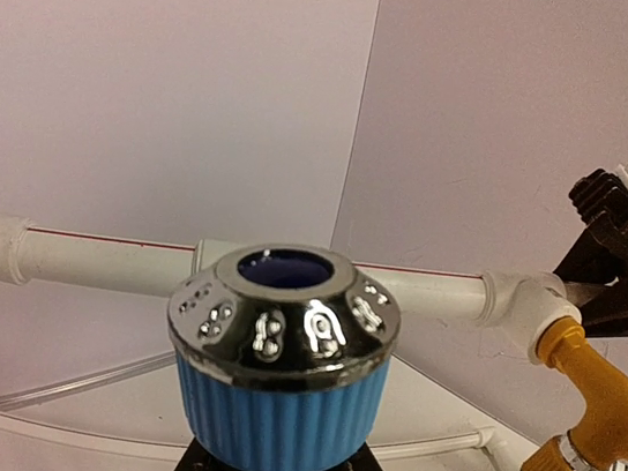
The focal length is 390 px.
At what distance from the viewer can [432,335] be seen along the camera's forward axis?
0.76 m

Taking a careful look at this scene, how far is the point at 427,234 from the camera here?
0.75m

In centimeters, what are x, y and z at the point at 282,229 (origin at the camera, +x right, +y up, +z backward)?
(-6.3, 1.3, -77.6)

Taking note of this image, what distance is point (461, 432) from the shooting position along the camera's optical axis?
1.962 feet

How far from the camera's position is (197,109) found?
0.55 m

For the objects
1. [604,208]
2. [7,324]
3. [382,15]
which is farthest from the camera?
[382,15]

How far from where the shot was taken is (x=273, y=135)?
672 mm

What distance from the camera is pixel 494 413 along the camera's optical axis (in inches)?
25.89

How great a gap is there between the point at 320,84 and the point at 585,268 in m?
0.60

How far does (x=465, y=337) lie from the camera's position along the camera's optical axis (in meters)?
0.71

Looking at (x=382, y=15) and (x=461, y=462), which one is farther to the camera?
(x=382, y=15)

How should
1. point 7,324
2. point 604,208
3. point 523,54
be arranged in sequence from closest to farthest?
point 604,208 < point 7,324 < point 523,54

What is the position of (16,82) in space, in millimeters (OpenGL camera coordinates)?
(-350, 182, -348)

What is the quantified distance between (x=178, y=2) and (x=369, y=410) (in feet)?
1.85

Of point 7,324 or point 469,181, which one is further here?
point 469,181

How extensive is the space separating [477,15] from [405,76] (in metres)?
0.19

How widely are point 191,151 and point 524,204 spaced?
1.820ft

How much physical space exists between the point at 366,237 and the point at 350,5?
48.4 cm

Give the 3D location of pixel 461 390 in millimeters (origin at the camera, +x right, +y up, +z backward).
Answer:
(296, -307, -707)

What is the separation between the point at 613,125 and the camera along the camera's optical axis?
0.48m

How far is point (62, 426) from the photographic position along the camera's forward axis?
0.43 metres

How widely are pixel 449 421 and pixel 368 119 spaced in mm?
616

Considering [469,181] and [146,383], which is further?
[469,181]
